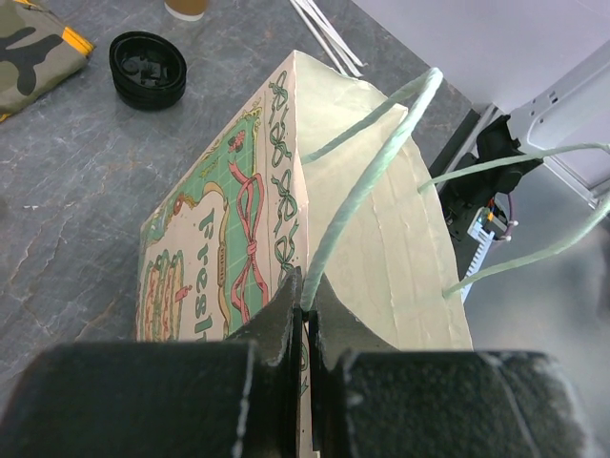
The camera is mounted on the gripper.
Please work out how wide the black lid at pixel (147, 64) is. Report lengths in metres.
~0.089 meters.
